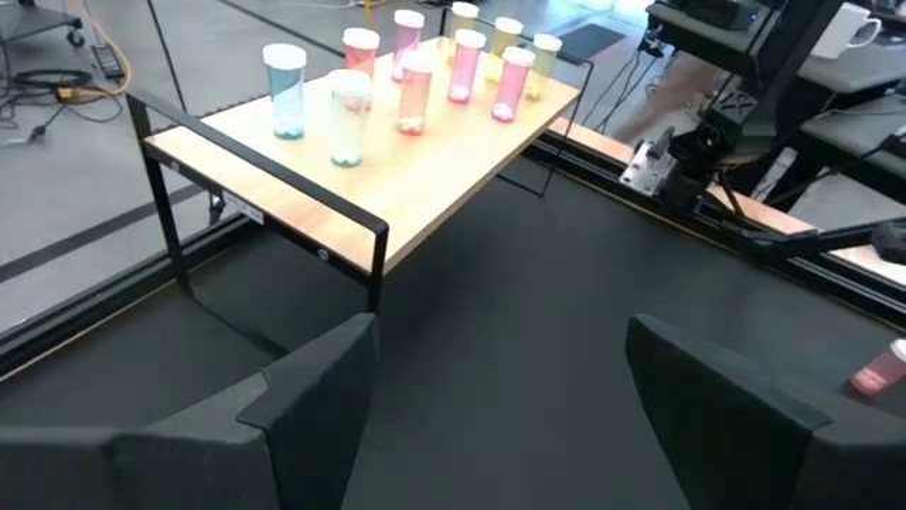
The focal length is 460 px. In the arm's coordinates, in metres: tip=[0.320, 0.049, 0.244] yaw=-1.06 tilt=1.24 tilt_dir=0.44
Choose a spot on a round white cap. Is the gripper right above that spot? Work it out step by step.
Round white cap: at (470, 37)
Spot straight below the gripper: below the picture
Error right in the picture ≈ 0.005 m
Error up in the picture ≈ 0.378 m
Picture right, in the arm's axes = (cos(yaw), sin(yaw)) = (cos(-1.06), sin(-1.06)) = (0.489, -0.872)
Picture up, in the arm's axes = (-sin(yaw), cos(yaw)) = (0.872, 0.489)
Move = error right × picture right + error up × picture up = 0.005 × (0.489, -0.872) + 0.378 × (0.872, 0.489) = (0.332, 0.180) m
New position = tip + move = (0.320, 0.049) + (0.332, 0.180) = (0.652, 0.229) m
Distance to move = √(0.332² + 0.180²) = 0.378 m
Lined up (within 0.02 m)? 0.378 ≥ 0.02, so no
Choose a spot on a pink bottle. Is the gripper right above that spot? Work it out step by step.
Pink bottle: at (517, 57)
Spot straight below the gripper: below the picture
Error right in the picture ≈ 0.049 m
Error up in the picture ≈ 0.361 m
Picture right, in the arm's axes = (cos(yaw), sin(yaw)) = (cos(-1.06), sin(-1.06)) = (0.489, -0.872)
Picture up, in the arm's axes = (-sin(yaw), cos(yaw)) = (0.872, 0.489)
Move = error right × picture right + error up × picture up = 0.049 × (0.489, -0.872) + 0.361 × (0.872, 0.489) = (0.339, 0.134) m
New position = tip + move = (0.320, 0.049) + (0.339, 0.134) = (0.659, 0.183) m
Distance to move = √(0.339² + 0.134²) = 0.365 m
Lined up (within 0.02 m)? 0.365 ≥ 0.02, so no
